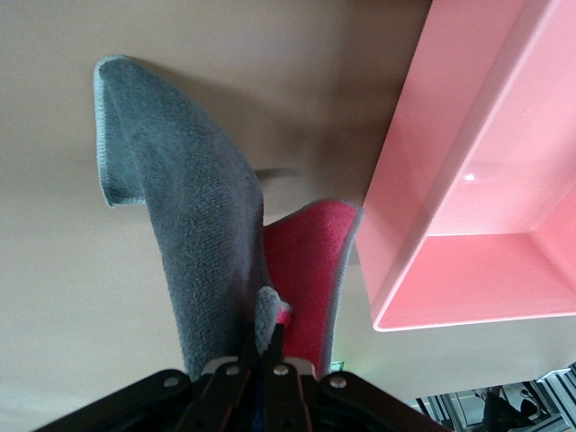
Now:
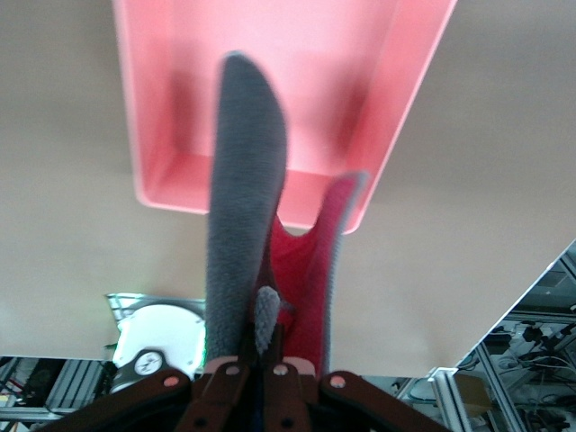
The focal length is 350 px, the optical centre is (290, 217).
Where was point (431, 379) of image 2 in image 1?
[541, 380]
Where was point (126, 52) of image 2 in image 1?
[449, 189]
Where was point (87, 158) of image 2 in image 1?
hidden
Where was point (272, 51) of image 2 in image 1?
[515, 117]
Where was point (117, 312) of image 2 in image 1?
hidden
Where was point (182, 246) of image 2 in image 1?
hidden
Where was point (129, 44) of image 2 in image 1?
[455, 178]
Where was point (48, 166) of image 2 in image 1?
hidden
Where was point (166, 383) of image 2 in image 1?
on the gripper
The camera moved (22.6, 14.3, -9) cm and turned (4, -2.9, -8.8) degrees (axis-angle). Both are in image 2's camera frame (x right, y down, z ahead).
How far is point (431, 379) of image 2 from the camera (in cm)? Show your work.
Match in image 1: (541, 380)
Lens distortion: small
Without the rotation = (541, 380) rotated by (-4, 2.9, 8.8) degrees = (547, 459)
Shift in x = 547 - 431 = 116 px
Pixels from centre = 547 - 290 = 257 px
Depth = (focal length · move right - pixels from centre · move ahead) / shift = (350 · 22.6 - 257 · (-9)) / 116 = (7910 - (-2313)) / 116 = 10223 / 116 = 88.1 cm
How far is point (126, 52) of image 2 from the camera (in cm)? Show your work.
Match in image 1: (449, 189)
Lens distortion: small
Without the rotation = (449, 189) rotated by (-4, 2.9, 8.8) degrees = (471, 240)
Shift in x = 471 - 126 = 345 px
Pixels from centre = 471 - 290 = 181 px
Depth = (focal length · move right - pixels from centre · move ahead) / shift = (350 · 22.6 - 181 · (-9)) / 345 = (7910 - (-1629)) / 345 = 9539 / 345 = 27.6 cm
